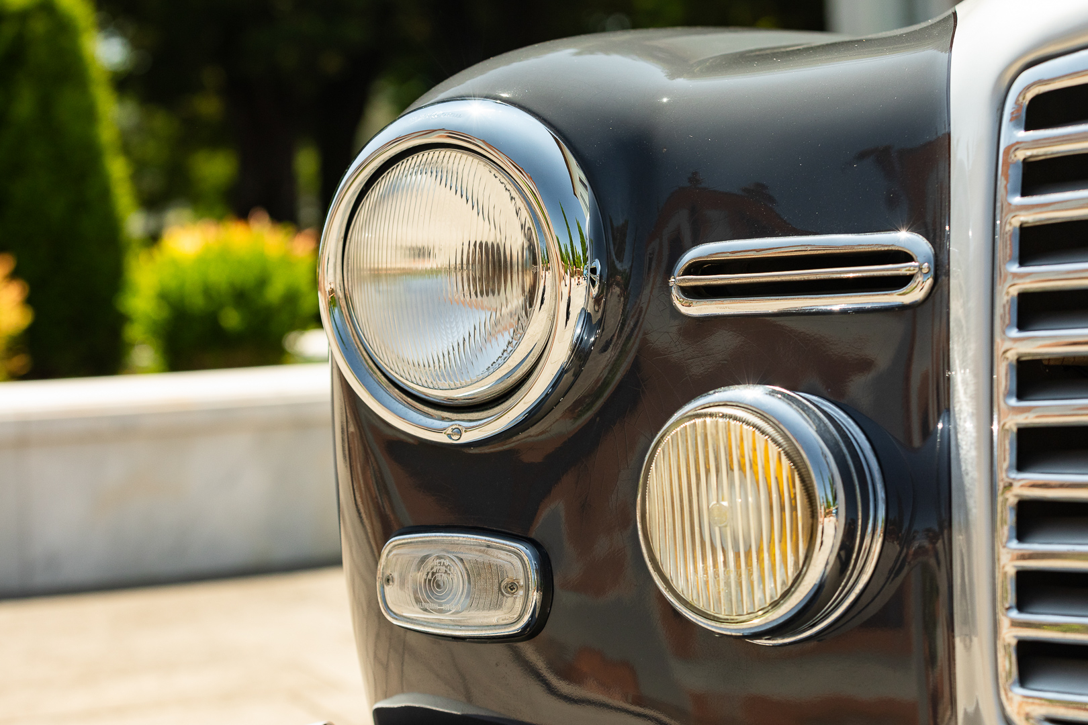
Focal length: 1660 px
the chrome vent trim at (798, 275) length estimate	16.6 cm
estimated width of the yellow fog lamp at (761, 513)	15.9 cm
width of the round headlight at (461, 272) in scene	23.2 cm
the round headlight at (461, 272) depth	111.9 cm
